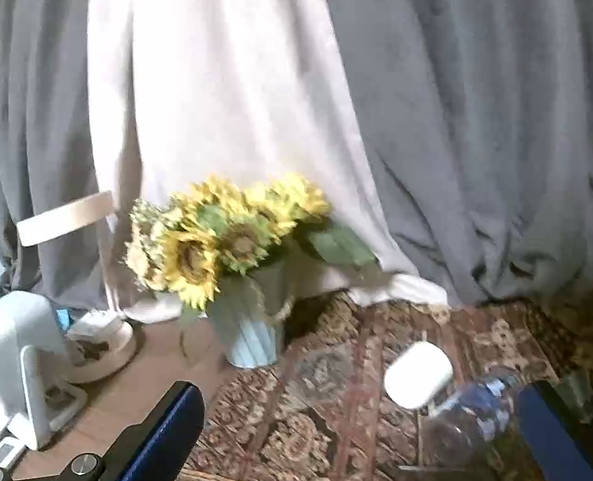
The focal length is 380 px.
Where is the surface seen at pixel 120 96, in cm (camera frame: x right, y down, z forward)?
(-33.9, -27.2, 62.9)

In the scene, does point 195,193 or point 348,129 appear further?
point 348,129

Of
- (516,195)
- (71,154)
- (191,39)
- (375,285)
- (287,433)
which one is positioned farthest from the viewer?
(71,154)

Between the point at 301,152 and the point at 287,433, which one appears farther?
the point at 301,152

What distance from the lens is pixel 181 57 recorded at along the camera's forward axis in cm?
56.2

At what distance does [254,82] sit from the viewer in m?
0.552

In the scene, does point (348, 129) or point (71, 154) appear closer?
point (348, 129)

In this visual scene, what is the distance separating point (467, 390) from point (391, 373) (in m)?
0.100

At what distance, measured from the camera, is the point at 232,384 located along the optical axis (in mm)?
519

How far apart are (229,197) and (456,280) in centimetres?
36.3

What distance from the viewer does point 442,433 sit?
12.26 inches

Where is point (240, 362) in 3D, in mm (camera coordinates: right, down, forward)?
(-88, 181, 554)

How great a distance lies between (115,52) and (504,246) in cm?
75.6

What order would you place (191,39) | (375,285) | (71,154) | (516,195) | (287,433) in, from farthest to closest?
(71,154) > (375,285) > (191,39) > (516,195) > (287,433)

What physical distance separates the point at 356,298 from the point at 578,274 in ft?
1.266

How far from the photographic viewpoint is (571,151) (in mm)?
383

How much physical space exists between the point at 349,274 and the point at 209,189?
0.269 metres

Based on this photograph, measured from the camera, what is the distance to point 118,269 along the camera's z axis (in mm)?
746

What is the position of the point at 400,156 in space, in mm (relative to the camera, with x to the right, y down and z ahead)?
(147, -124, 530)

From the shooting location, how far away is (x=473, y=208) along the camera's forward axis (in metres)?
0.511

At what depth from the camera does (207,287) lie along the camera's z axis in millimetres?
427

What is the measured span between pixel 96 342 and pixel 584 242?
2.670 ft

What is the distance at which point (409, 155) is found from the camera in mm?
513
